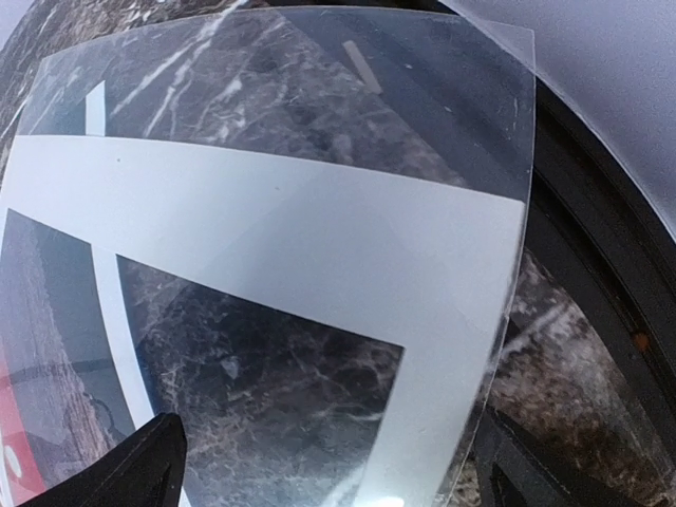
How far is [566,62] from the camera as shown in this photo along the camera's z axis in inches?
4.66

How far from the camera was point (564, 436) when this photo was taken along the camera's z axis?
0.287ft

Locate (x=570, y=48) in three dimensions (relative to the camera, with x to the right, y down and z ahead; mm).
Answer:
(101, -86, 110)

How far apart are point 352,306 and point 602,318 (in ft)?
0.27

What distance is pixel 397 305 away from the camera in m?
0.11

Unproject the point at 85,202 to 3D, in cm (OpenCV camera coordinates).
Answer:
(-11.9, -2.5, 14.9)

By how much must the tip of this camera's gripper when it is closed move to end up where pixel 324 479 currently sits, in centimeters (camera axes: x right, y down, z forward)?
(-0.2, 2.6, 1.5)

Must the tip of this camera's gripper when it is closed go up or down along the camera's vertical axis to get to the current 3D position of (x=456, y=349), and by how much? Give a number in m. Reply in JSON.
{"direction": "up", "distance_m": 0.024}

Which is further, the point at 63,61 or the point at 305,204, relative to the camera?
the point at 63,61

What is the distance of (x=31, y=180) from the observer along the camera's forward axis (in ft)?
0.56

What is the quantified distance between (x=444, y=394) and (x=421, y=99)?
93mm

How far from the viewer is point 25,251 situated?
0.17 m

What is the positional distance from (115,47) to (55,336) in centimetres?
16.3

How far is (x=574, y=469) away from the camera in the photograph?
5.6 cm

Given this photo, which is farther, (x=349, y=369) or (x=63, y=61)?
(x=63, y=61)

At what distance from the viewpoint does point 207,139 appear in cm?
13.0

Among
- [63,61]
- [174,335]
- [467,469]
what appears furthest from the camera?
[63,61]

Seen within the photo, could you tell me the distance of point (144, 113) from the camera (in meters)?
0.14

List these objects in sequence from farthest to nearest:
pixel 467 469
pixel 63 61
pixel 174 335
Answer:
pixel 63 61 → pixel 174 335 → pixel 467 469

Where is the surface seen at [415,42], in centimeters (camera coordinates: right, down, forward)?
(3.0, -7.4, 10.9)

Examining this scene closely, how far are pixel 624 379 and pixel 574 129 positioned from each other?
0.11 metres

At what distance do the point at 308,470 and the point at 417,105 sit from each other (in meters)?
0.13

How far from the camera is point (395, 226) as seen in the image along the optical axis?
10.8 cm

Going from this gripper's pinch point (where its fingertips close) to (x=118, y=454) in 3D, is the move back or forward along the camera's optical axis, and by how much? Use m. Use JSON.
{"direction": "back", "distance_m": 0.028}

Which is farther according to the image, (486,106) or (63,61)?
(63,61)

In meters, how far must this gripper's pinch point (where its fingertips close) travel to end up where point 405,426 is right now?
0.03

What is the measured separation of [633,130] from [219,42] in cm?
18.2
